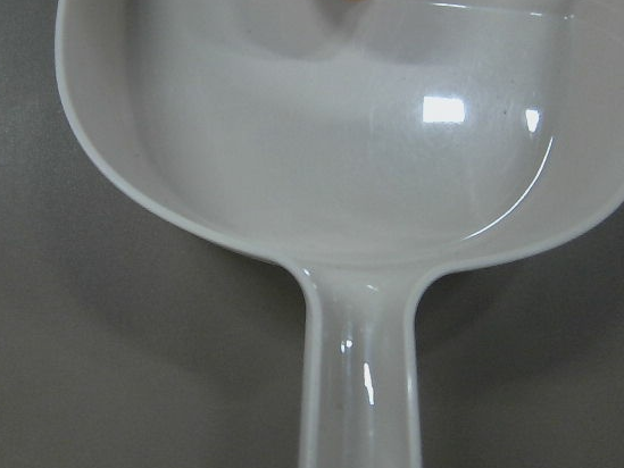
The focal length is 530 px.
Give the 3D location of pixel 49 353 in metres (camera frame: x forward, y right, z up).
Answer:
(0.204, -0.102, -0.047)

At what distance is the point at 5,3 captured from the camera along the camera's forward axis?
0.231m

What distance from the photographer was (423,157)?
229mm

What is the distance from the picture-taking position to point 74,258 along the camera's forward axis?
0.212m

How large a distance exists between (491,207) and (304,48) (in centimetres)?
10.8

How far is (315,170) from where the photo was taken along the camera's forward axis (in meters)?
0.225

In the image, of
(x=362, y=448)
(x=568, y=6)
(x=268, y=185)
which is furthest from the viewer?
(x=568, y=6)

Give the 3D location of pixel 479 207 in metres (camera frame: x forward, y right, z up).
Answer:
(0.226, 0.071, 0.011)

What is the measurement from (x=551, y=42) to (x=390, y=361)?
0.177 metres

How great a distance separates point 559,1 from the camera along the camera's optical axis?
0.247 metres

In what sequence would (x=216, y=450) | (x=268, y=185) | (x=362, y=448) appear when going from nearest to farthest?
(x=362, y=448) < (x=216, y=450) < (x=268, y=185)

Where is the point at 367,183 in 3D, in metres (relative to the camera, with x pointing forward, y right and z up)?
(0.225, 0.024, 0.022)

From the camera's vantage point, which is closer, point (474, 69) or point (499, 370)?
point (499, 370)

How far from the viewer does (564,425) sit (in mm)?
214

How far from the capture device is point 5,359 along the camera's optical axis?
0.662 ft

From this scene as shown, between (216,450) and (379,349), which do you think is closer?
(379,349)

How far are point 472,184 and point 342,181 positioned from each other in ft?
0.183

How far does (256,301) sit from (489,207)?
0.106 metres

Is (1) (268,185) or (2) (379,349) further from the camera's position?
(1) (268,185)

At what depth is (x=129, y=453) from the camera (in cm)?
19.8

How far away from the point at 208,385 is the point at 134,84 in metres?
0.131

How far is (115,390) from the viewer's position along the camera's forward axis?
7.98 inches

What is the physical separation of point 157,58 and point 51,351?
131 millimetres
